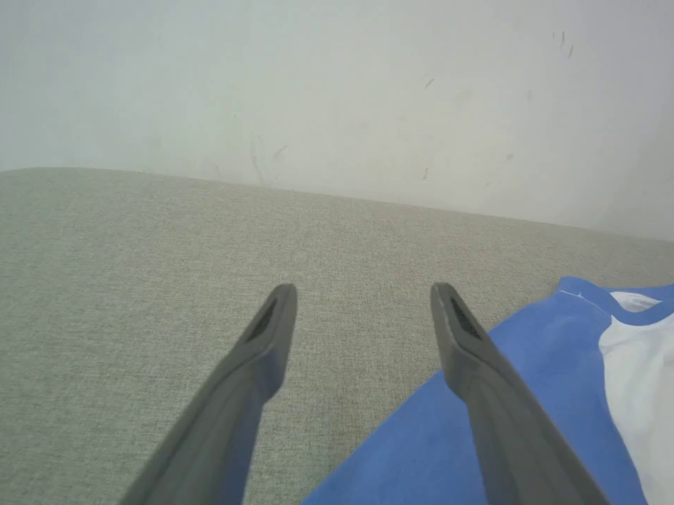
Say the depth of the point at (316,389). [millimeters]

roughly 193 millimeters

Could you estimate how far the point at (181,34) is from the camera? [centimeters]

roughly 46.9 centimeters

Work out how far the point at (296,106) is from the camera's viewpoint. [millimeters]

roughly 510 millimeters

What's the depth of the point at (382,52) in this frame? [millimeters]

roughly 459 millimeters

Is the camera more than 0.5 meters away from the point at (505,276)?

no

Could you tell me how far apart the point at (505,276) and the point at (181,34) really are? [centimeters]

roughly 49.5 centimeters

